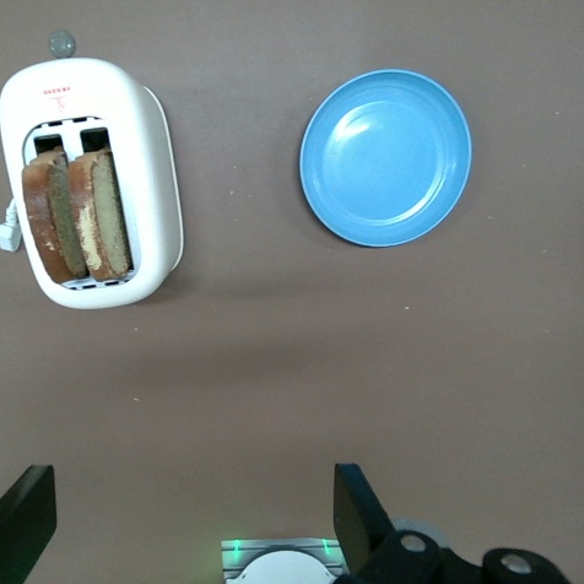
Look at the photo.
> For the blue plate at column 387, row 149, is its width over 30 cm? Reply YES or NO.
NO
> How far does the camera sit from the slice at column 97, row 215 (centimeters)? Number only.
36.5
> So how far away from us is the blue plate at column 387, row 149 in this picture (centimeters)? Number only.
55.8
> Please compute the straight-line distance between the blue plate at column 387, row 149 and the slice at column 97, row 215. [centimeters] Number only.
36.4
